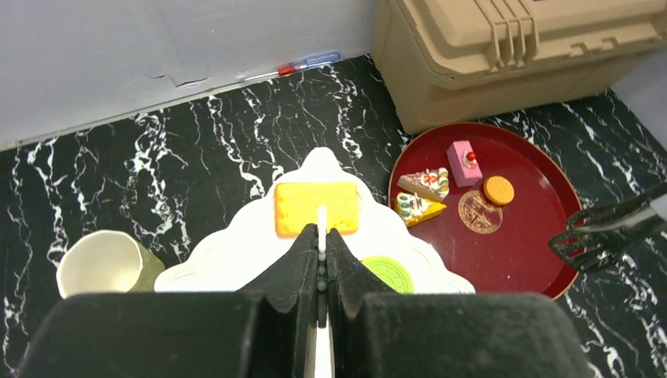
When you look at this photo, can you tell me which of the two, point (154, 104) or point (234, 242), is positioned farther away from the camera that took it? Point (154, 104)
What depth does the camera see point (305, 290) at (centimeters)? 8.2 centimetres
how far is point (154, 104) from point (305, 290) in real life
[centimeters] 58.9 centimetres
